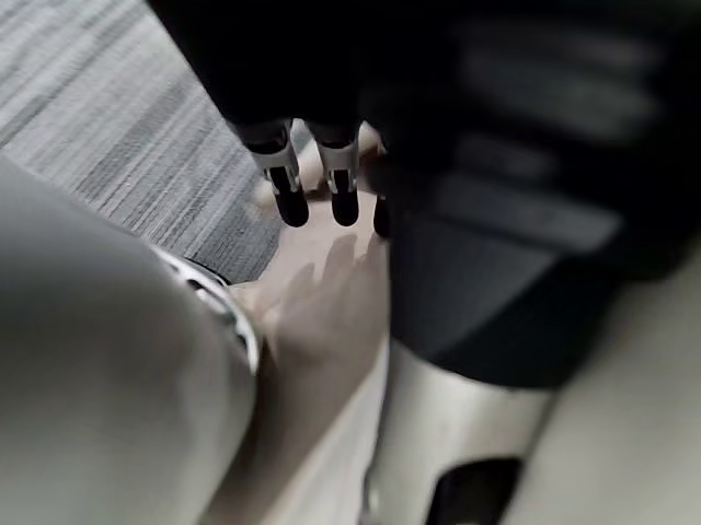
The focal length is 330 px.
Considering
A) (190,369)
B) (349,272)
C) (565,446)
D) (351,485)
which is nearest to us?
(565,446)

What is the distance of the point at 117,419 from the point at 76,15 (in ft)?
3.276

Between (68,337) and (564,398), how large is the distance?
0.384 feet

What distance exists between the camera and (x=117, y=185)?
0.603m

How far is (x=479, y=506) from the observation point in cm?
6.5

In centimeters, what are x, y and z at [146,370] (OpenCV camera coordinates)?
(-6.7, 3.1, 10.4)

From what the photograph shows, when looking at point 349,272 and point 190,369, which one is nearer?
point 190,369

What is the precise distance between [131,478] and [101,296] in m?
0.055

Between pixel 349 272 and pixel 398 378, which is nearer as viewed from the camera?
pixel 398 378

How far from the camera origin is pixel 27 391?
3.05 inches

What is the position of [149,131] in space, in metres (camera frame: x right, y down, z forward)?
(-0.407, -0.273, 0.642)

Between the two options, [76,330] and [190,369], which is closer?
[76,330]

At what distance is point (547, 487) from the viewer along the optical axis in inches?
2.56

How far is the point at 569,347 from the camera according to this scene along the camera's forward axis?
0.055 meters

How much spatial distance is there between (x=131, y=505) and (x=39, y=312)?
0.064 metres

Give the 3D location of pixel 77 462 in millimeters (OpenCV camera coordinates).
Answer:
(-73, 49, 85)

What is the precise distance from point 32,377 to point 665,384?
0.130 m

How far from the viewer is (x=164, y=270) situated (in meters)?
0.124

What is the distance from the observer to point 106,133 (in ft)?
2.064

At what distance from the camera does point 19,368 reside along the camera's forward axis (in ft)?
0.252

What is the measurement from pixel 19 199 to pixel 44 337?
0.041 meters

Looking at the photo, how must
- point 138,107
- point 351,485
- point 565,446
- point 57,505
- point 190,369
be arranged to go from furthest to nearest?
point 138,107 → point 351,485 → point 190,369 → point 57,505 → point 565,446

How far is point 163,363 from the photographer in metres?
0.110
